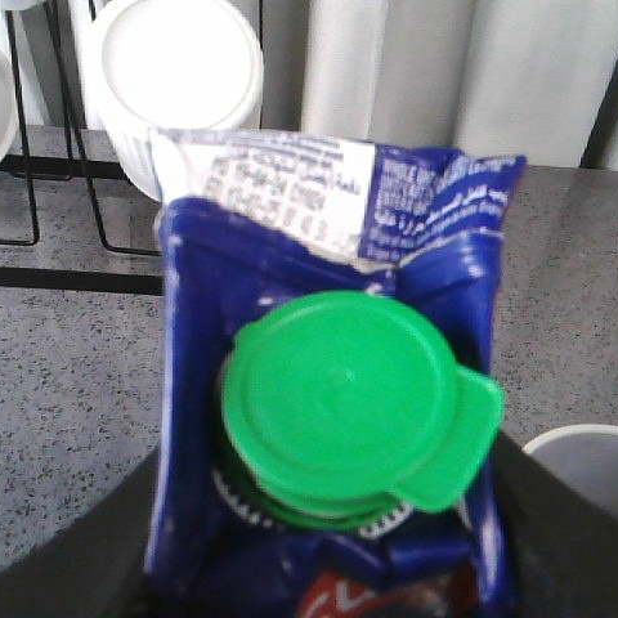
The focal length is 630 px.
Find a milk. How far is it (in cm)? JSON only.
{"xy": [332, 321], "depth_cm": 8.1}
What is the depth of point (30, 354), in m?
0.34
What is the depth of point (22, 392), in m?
0.32
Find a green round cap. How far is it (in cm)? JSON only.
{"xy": [344, 401], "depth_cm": 7.7}
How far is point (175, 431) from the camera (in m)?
0.07
